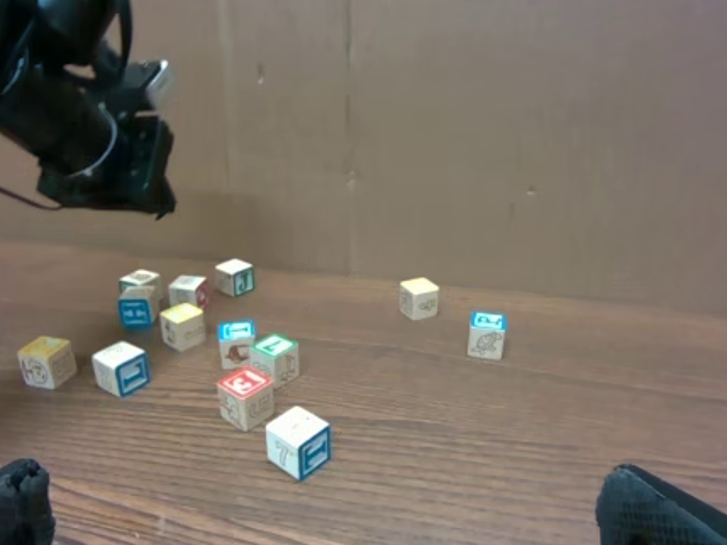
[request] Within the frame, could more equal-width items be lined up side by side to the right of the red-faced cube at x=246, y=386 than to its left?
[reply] Yes.
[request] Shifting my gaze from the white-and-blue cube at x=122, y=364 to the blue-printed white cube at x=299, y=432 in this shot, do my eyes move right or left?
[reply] Right.
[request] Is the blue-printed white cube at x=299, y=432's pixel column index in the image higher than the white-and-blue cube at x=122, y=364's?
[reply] Yes.
